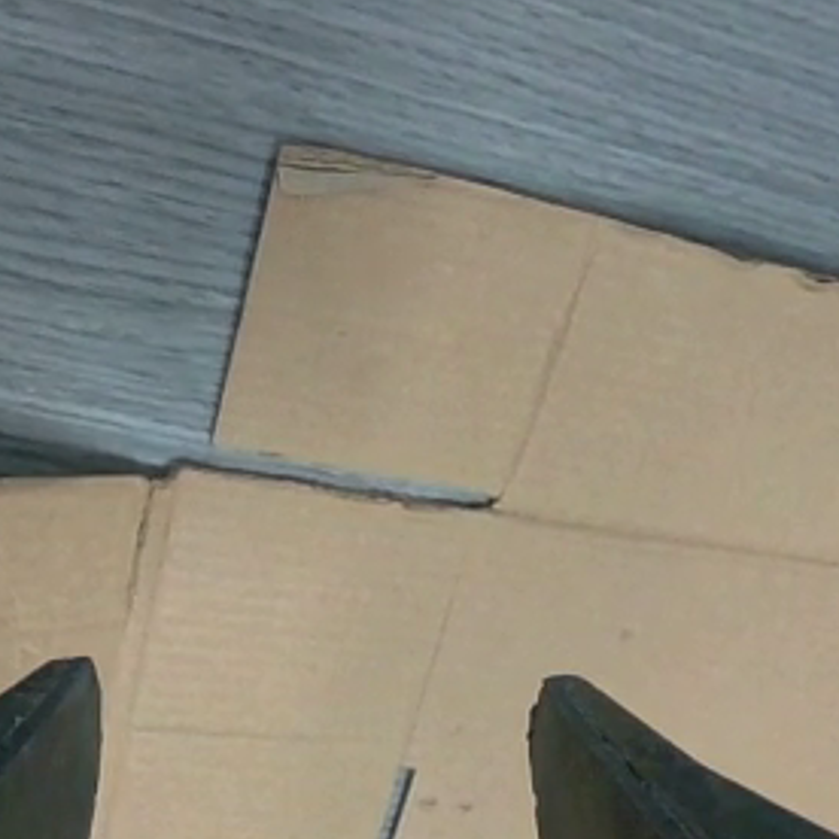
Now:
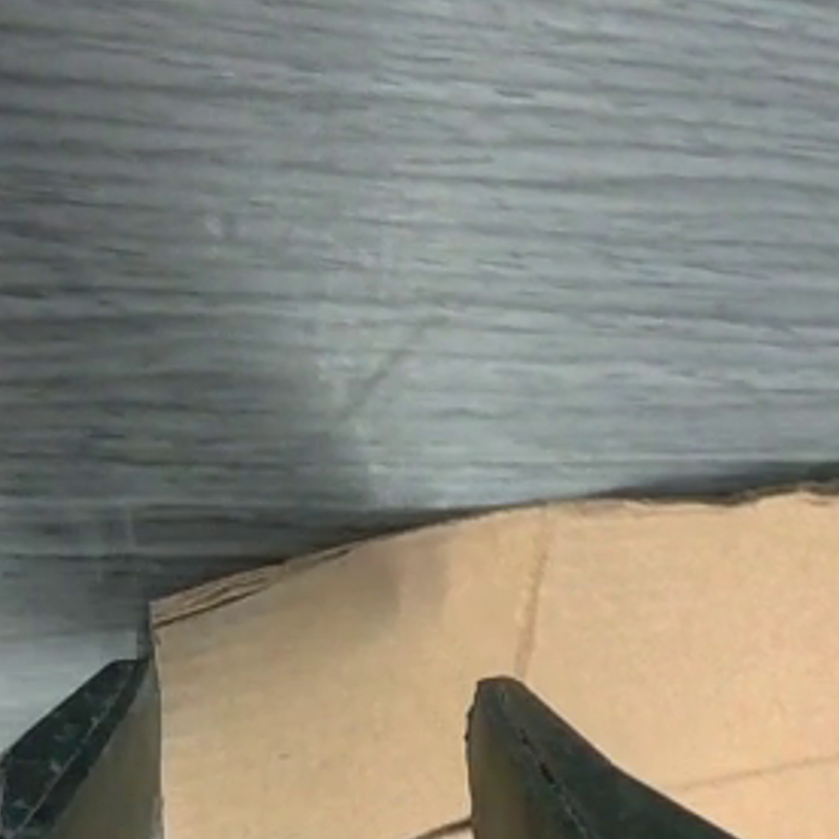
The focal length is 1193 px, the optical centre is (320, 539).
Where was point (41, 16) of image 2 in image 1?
[271, 123]
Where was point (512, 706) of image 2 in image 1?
on the gripper
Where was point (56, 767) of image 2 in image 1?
on the gripper
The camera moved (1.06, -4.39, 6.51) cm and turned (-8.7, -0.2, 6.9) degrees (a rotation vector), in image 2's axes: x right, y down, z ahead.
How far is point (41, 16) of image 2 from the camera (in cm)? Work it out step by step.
Same point in image 1: (271, 123)
Lens distortion: small
Corrected for the turn = (271, 123) rotated by (8.7, 0.2, -6.9) degrees = (208, -83)
Parallax in x = 208 - 41 = 167 px
Pixels from centre = 208 - 320 = -112 px
Depth = (focal length × move right - pixels from centre × move ahead) / parallax = (1193 × 1.06 - (-112) × 6.51) / 167 = (1264.58 - (-729.12)) / 167 = 1993.7 / 167 = 11.9 cm
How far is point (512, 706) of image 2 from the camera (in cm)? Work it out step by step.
Same point in image 1: it moves with the camera, so can't triangulate
Estimated depth ≈ 12.5 cm
